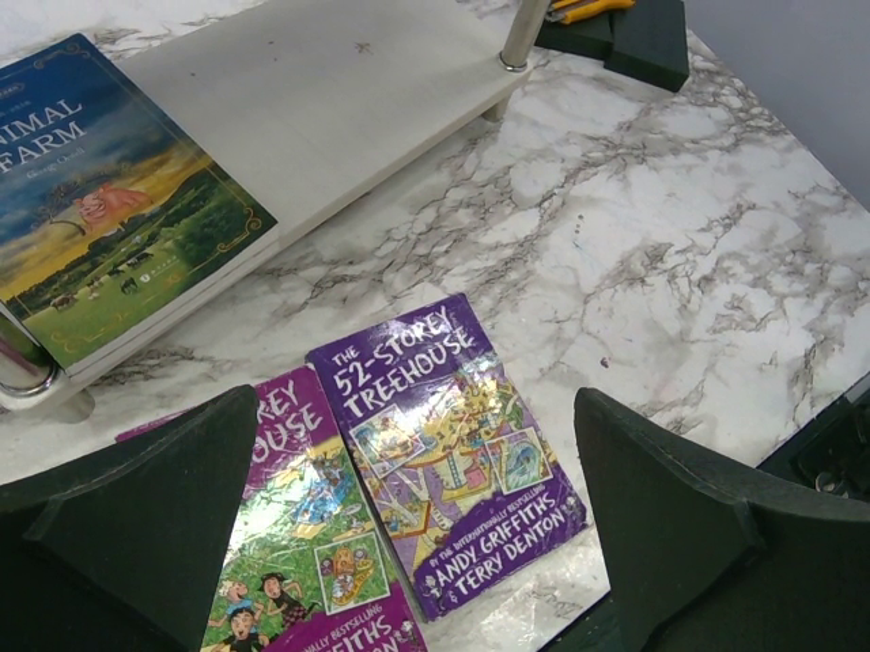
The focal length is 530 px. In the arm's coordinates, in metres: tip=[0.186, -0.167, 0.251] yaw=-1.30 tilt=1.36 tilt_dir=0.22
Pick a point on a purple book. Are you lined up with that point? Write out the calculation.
Purple book: at (309, 580)
Spot straight below the gripper: (357, 515)
Offset right in the image ≈ -0.026 m
Offset up in the image ≈ -0.037 m
Image right, in the arm's axes = (cos(yaw), sin(yaw)) = (cos(-1.30), sin(-1.30)) = (0.267, -0.964)
Image up, in the arm's axes = (-sin(yaw), cos(yaw)) = (0.964, 0.267)
Move = offset right × image right + offset up × image up = -0.026 × (0.267, -0.964) + (-0.037) × (0.964, 0.267) = (-0.043, 0.015) m
Goal = tip + move = (0.186, -0.167) + (-0.043, 0.015) = (0.143, -0.152) m
Distance to move = √((-0.043)² + 0.015²) = 0.046 m
Lined up (within 0.02 m)? 0.046 ≥ 0.02, so no
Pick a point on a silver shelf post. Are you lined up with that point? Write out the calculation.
Silver shelf post: at (511, 61)
Spot straight below the gripper: (357, 515)
Offset right in the image ≈ 0.111 m
Offset up in the image ≈ 0.403 m
Image right, in the arm's axes = (cos(yaw), sin(yaw)) = (cos(-1.30), sin(-1.30)) = (0.267, -0.964)
Image up, in the arm's axes = (-sin(yaw), cos(yaw)) = (0.964, 0.267)
Move = offset right × image right + offset up × image up = 0.111 × (0.267, -0.964) + 0.403 × (0.964, 0.267) = (0.418, 0.001) m
Goal = tip + move = (0.186, -0.167) + (0.418, 0.001) = (0.604, -0.166) m
Distance to move = √(0.418² + 0.001²) = 0.418 m
Lined up (within 0.02 m)? 0.418 ≥ 0.02, so no
